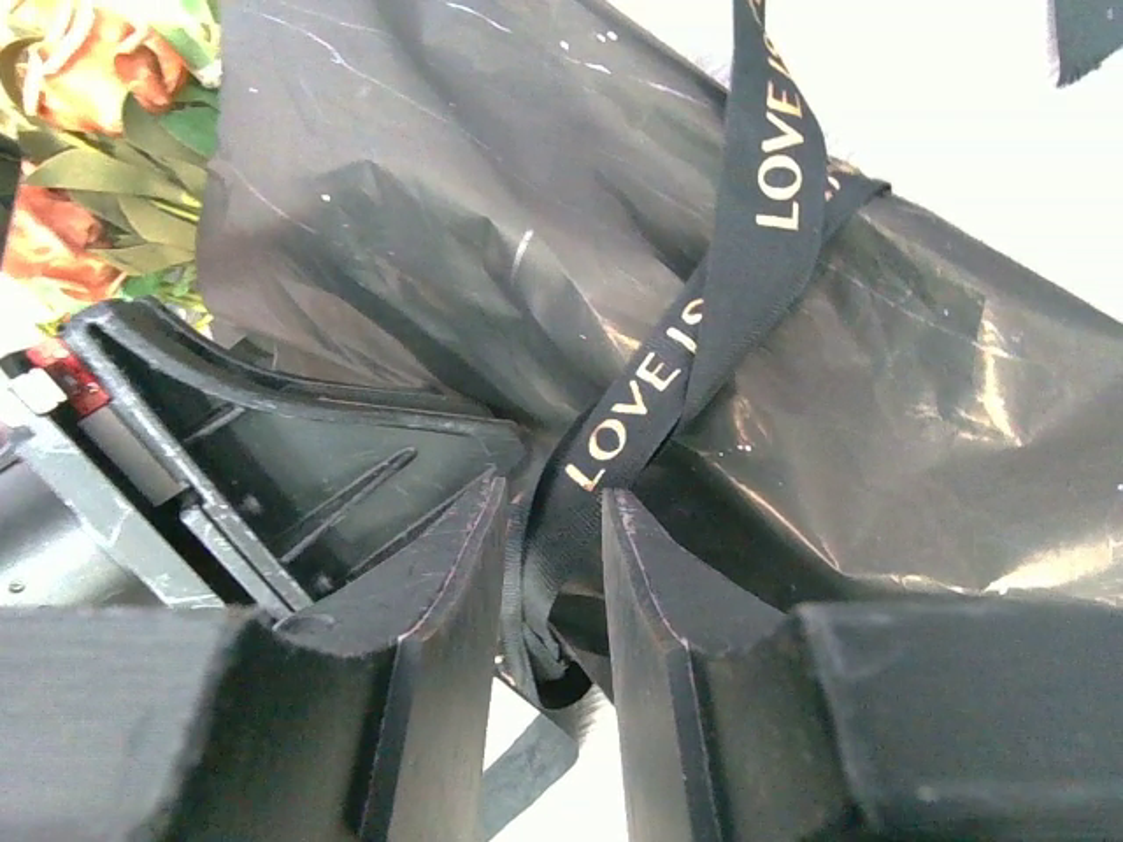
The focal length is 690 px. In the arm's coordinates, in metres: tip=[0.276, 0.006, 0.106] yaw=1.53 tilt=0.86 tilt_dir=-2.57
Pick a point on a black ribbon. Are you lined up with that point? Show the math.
Black ribbon: pixel (772, 158)
Spot straight below the gripper: (576, 491)
Offset right in the picture ≈ 0.031 m
Offset up in the picture ≈ 0.074 m
Picture right, in the arm's axes = (cos(yaw), sin(yaw)) = (cos(1.53), sin(1.53)) = (0.041, 0.999)
Picture up, in the arm's axes = (-sin(yaw), cos(yaw)) = (-0.999, 0.041)
Move = offset right × picture right + offset up × picture up = 0.031 × (0.041, 0.999) + 0.074 × (-0.999, 0.041) = (-0.073, 0.034) m
New position = tip + move = (0.276, 0.006) + (-0.073, 0.034) = (0.203, 0.040) m
Distance to move = √((-0.073)² + 0.034²) = 0.081 m
Lined up (within 0.02 m)? 0.081 ≥ 0.02, so no
